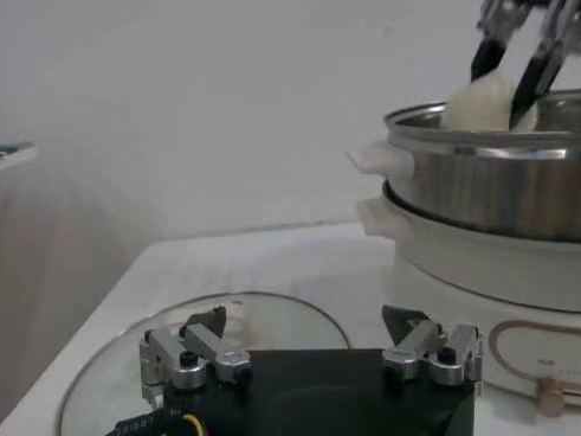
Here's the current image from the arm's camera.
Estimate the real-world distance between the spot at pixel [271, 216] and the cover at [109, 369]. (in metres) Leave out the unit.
0.404
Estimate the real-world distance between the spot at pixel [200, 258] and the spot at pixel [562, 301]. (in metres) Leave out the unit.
0.515
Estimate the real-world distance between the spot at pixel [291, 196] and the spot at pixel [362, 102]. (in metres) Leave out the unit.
0.207
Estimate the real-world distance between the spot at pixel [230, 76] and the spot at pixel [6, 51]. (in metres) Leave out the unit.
0.373
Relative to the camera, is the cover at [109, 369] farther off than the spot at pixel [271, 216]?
Nope.
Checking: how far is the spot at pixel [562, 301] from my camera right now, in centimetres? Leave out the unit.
27.3
